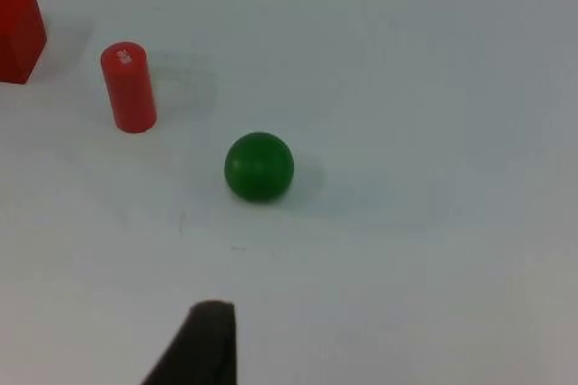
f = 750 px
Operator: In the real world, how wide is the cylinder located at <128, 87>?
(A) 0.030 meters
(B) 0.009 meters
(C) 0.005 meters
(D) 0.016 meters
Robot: A
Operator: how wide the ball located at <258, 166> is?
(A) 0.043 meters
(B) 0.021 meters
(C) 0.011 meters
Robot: A
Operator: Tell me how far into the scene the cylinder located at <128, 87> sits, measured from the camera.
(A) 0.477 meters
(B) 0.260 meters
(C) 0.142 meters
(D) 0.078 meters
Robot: A
